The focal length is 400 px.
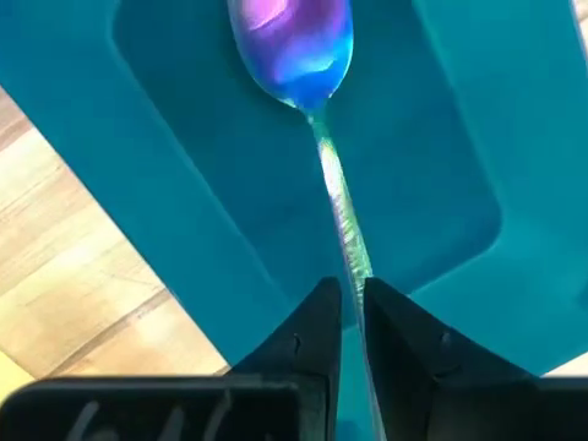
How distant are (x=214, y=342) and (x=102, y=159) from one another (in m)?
0.06

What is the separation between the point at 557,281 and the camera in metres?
0.14

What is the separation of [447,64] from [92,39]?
130 millimetres

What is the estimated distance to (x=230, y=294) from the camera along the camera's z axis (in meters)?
0.14

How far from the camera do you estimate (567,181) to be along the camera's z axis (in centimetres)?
12.7

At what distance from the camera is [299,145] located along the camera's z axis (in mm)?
164

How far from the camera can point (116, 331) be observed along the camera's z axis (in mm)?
185

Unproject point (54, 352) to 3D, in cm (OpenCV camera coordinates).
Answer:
(-11.0, 6.1, 18.7)

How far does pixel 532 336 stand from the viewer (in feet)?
0.45

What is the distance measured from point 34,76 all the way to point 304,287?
5.01 inches

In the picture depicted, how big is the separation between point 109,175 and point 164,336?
0.339 ft

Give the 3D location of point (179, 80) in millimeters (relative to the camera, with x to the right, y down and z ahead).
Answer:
(-43, -53, 152)

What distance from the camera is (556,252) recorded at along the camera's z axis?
14.8 centimetres

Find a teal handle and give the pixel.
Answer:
(344, 211)

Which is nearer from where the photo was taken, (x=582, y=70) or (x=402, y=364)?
(x=402, y=364)

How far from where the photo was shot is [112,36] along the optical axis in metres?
0.14

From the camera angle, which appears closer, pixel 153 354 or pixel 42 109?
pixel 42 109
